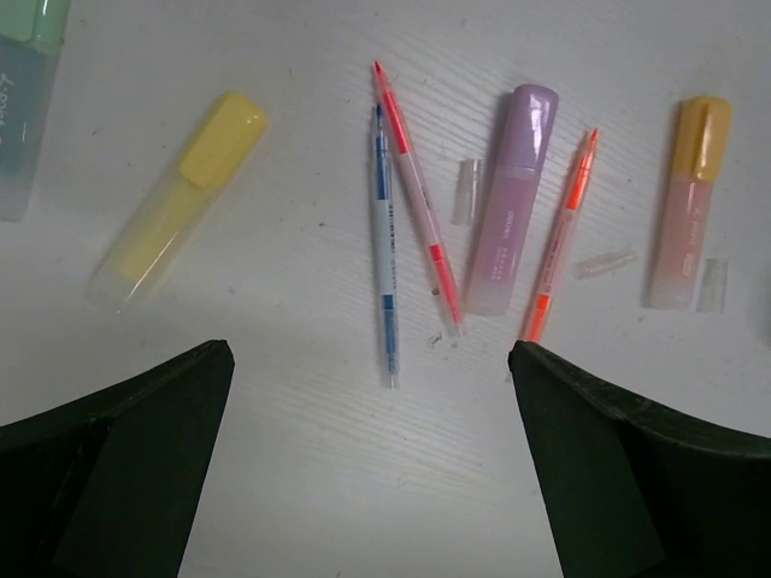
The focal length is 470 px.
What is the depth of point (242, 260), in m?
0.24
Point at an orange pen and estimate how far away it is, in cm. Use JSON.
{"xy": [560, 240], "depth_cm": 25.8}
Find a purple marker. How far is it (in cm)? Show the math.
Pixel: (534, 102)
Edges: (484, 314), (538, 86)
Span in pixels = √((538 - 484)² + (314 - 86)²) = 234 px
Actual span ≈ 11.9 cm
Depth = focal length · actual span / span in pixels = 470 · 11.9 / 234 = 23.9 cm
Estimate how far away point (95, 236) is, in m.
0.22
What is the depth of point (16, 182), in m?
0.21
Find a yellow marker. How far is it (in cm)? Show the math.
Pixel: (170, 213)
Edges: (104, 304), (251, 102)
Span in pixels = √((251 - 104)² + (304 - 102)²) = 250 px
Actual span ≈ 12.0 cm
Depth = focal length · actual span / span in pixels = 470 · 12.0 / 250 = 22.6 cm
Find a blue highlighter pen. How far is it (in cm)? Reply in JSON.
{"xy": [33, 24], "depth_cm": 19.3}
